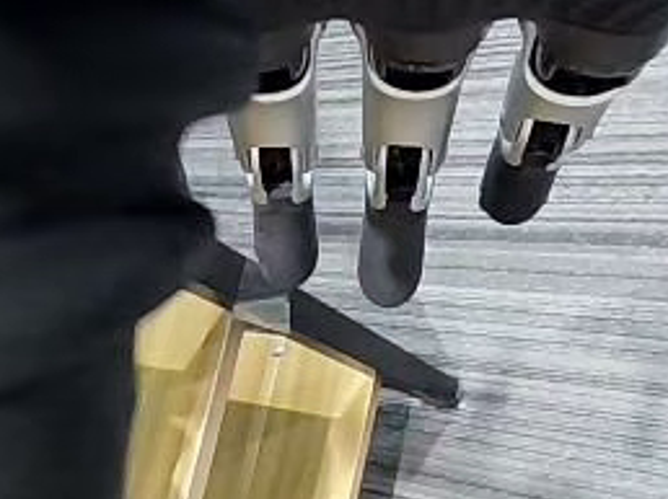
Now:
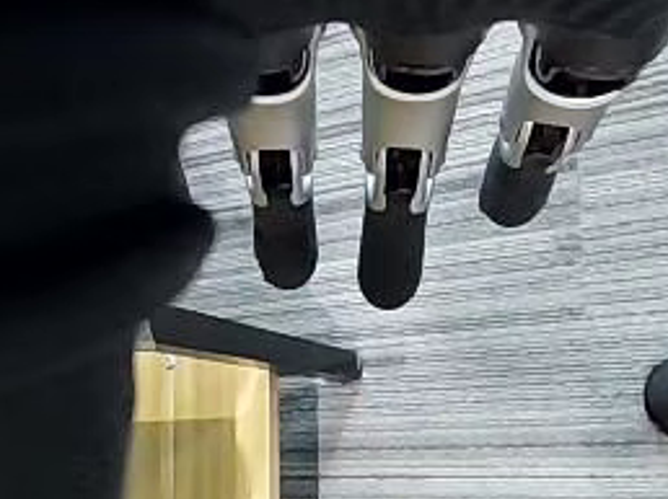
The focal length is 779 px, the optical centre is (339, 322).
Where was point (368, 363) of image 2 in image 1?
[469, 395]
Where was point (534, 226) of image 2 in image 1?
out of view
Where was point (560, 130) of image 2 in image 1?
on the gripper
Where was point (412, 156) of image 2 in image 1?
on the gripper
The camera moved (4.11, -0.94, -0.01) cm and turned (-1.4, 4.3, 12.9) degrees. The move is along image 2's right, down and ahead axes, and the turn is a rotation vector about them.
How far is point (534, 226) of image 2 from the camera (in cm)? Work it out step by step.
In image 1: out of view, so can't triangulate
Depth ≈ 58.8 cm
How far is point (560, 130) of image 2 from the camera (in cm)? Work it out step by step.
In image 1: it moves with the camera, so can't triangulate
Depth ≈ 13.2 cm
